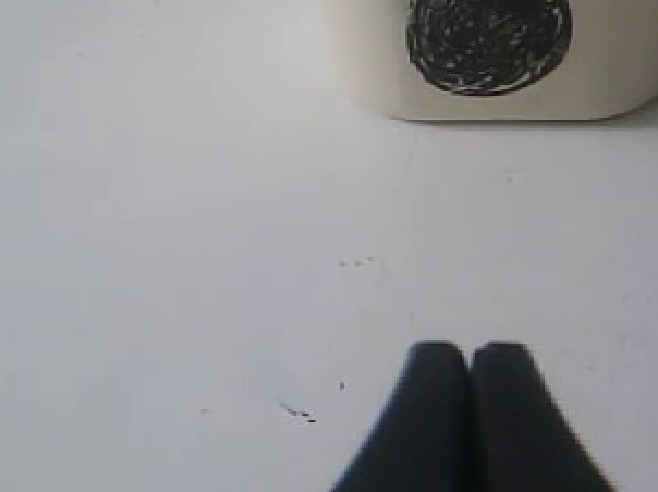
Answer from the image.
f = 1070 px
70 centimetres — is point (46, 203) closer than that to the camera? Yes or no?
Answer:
yes
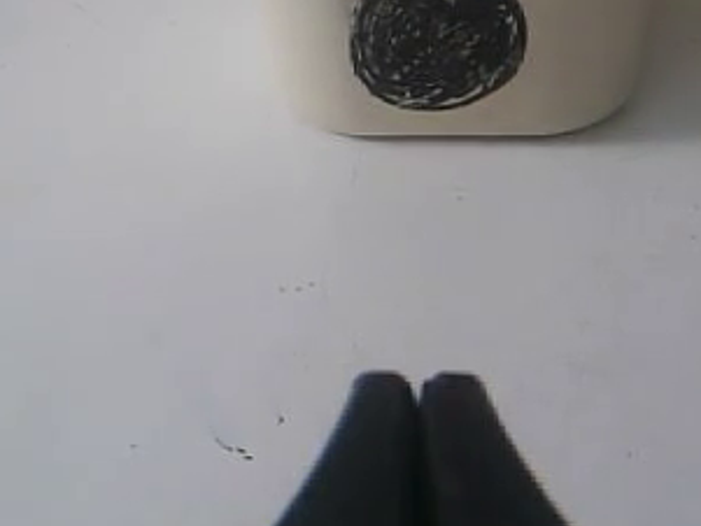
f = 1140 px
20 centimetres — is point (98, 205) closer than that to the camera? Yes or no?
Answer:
no
